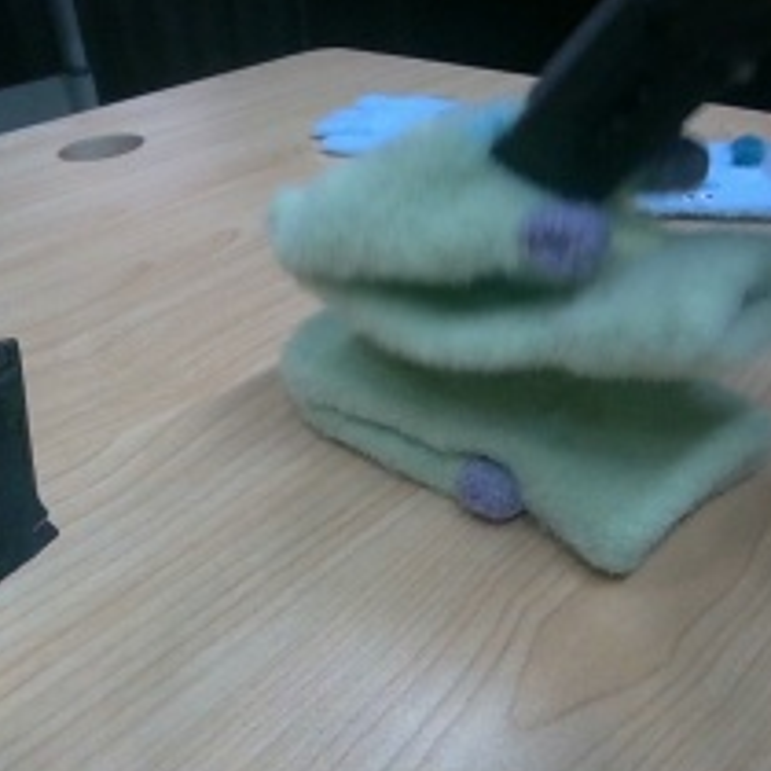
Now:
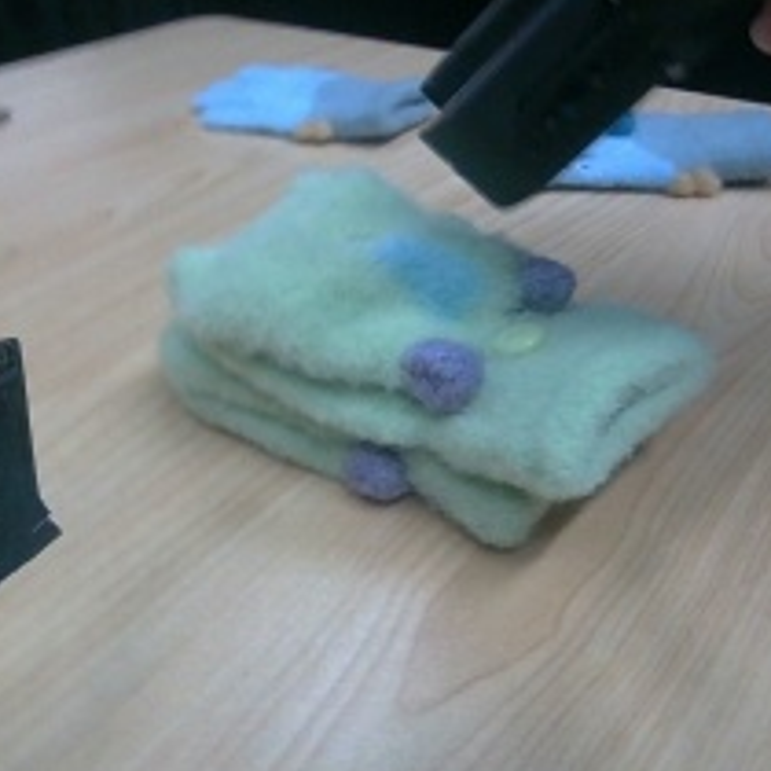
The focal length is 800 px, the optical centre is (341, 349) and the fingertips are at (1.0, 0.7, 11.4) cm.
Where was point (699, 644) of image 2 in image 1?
out of view
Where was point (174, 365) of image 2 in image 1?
[295, 378]
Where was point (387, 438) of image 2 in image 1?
[503, 458]
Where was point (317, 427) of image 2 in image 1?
[433, 444]
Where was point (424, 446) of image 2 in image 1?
[540, 466]
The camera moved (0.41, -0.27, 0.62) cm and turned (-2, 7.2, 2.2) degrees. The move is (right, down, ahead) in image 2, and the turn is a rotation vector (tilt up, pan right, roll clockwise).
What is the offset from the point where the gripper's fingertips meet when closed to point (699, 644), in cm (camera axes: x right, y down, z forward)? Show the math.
Same point in image 1: out of view, so can't triangulate
Depth ~ 14.9 cm
Right of the camera = (x - centre x) * depth / focal length = (699 - 341) * 14.9 / 800 = 6.7 cm
Down from the camera = (y - centre y) * depth / focal length = (644 - 349) * 14.9 / 800 = 5.5 cm
From the fingertips = (right, down, depth) - fingertips = (6.7, 5.5, 14.9) - (1.0, 0.7, 11.4) = (5.7, 4.8, 3.5) cm
Would the fingertips close on that exact spot? no
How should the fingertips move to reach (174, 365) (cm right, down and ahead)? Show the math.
Same point in image 1: (295, 378)
Lens distortion: small
Corrected for the turn = (295, 378) rotated by (2, -7.2, -2.2) degrees = (194, 354)
Shift in x = 194 - 174 = 20 px
Pixels from centre = 194 - 341 = -147 px
Depth = (focal length * move right - pixels from centre * move ahead) / shift = (800 * 0.41 - (-147) * 0.62) / 20 = (328 - (-91.14)) / 20 = 419.14 / 20 = 21.0 cm
Right of the camera = (x - centre x) * depth / focal length = (174 - 341) * 21.0 / 800 = -4.4 cm
Down from the camera = (y - centre y) * depth / focal length = (365 - 349) * 21.0 / 800 = 0.4 cm
From the fingertips = (right, down, depth) - fingertips = (-4.4, 0.4, 21.0) - (1.0, 0.7, 11.4) = (-5.4, -0.3, 9.6) cm
Would the fingertips close on that exact spot? no
